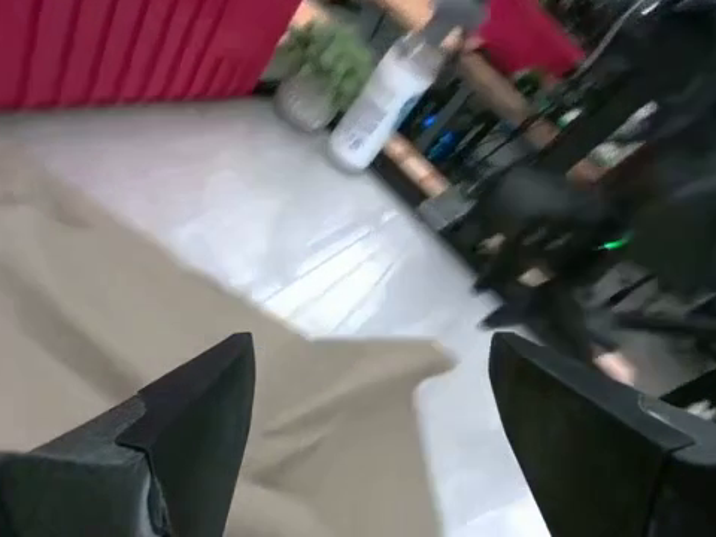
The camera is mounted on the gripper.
Prompt: Looking at this photo, what's the depth of the surface at [604, 133]?
Response: The estimated depth of the surface at [604, 133] from the camera is 58.4 centimetres.

Prompt: What's the depth of the surface at [217, 495] in this frame?
Response: As far as I can tell, the surface at [217, 495] is 8.1 centimetres from the camera.

Prompt: checking depth order, the surface at [591, 418] or the surface at [148, 237] nearer the camera?
Response: Out of the surface at [591, 418] and the surface at [148, 237], closest to the camera is the surface at [591, 418].

Prompt: In this picture, how far from the camera is the surface at [54, 142]?
Response: The photo places the surface at [54, 142] at a depth of 43.3 centimetres.

Prompt: Say whether the surface at [2, 145] is located less than 59 centimetres from the camera that shot this. True or false?
Response: true

Prompt: Estimate how far from the lens the surface at [76, 264] is.
Response: Seen from the camera, the surface at [76, 264] lies at a depth of 36.9 centimetres.

Prompt: Compute the norm of the vector from the surface at [217, 495] to the surface at [604, 133].
Response: The real-world distance between the surface at [217, 495] and the surface at [604, 133] is approximately 62.4 centimetres.

